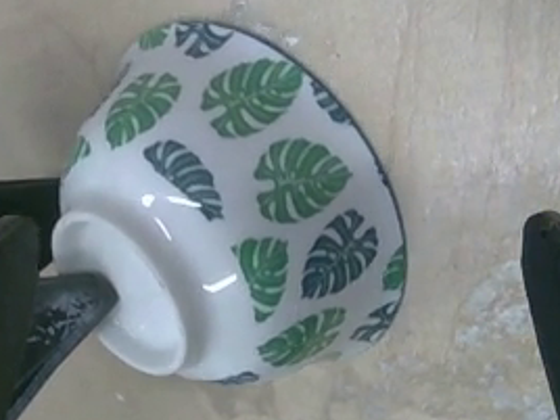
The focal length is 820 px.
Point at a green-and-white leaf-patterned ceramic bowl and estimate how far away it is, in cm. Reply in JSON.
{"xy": [224, 191], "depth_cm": 20.9}
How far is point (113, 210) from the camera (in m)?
0.220
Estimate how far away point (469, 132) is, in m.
0.200
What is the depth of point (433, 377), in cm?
24.8
